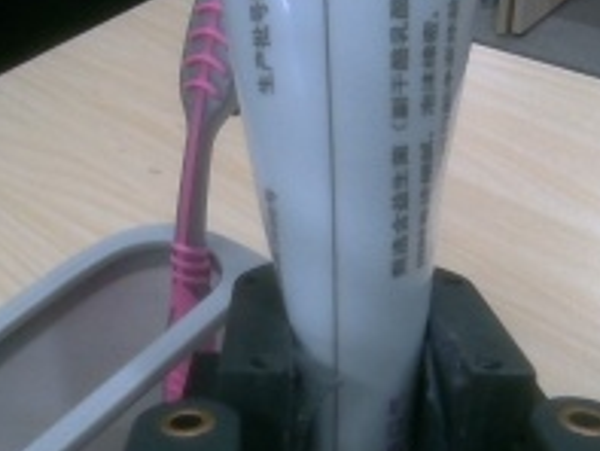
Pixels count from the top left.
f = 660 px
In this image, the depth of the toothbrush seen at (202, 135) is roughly 13.1 cm.
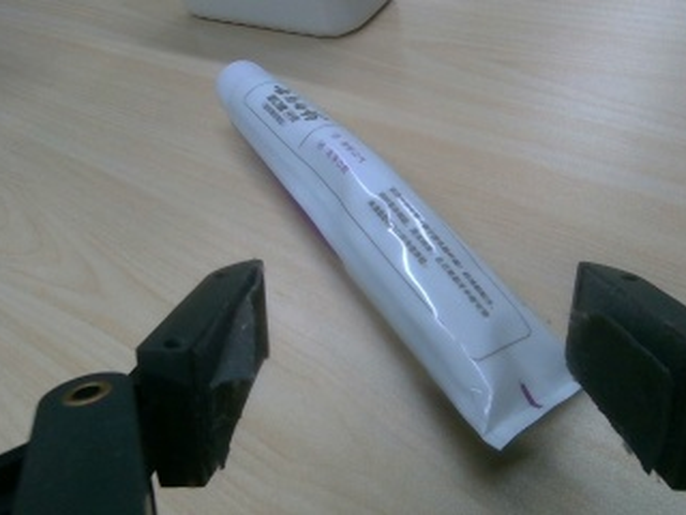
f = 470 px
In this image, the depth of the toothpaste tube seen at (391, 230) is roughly 13.7 cm.
